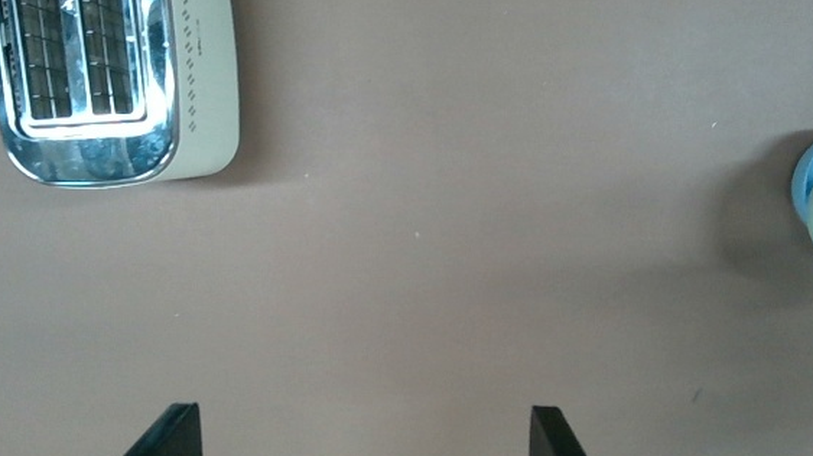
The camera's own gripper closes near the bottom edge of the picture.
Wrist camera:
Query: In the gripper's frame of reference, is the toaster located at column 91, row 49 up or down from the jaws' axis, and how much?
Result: 0.184m up
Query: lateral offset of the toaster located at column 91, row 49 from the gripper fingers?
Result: 0.246m left
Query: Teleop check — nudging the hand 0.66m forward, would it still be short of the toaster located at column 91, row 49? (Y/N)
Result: N
